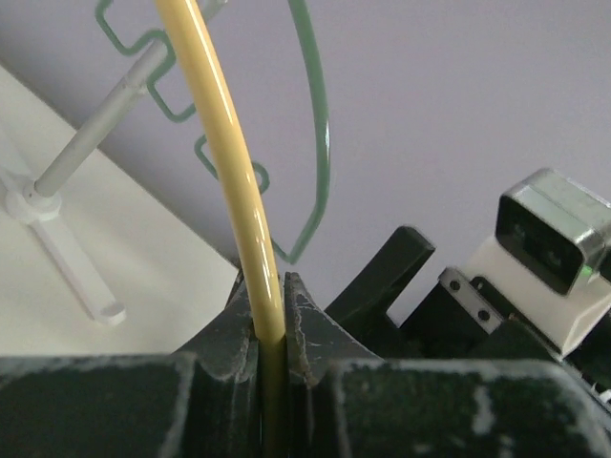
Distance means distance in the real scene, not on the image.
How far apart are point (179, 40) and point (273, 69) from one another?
53.4cm

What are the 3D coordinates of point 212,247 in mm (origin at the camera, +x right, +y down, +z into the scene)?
(-167, 33, 724)

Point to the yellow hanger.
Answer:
(229,143)

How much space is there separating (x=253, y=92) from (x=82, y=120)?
0.962ft

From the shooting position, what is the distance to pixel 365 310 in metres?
0.212

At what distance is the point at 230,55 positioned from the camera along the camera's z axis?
56.7 cm

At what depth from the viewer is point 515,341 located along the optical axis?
0.597 ft

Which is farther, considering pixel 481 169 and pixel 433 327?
pixel 481 169

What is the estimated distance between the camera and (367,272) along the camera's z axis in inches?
8.60

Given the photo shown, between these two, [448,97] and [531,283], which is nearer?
[531,283]

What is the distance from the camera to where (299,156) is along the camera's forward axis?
0.650 metres

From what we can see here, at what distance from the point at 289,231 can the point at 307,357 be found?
67.5 centimetres

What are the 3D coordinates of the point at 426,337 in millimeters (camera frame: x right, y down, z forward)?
(65, 59, 226)

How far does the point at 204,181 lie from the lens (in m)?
0.705

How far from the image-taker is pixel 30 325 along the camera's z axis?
1.443 feet

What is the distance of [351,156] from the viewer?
2.085ft

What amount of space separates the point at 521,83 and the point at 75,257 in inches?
23.95

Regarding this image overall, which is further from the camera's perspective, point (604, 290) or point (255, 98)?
point (255, 98)
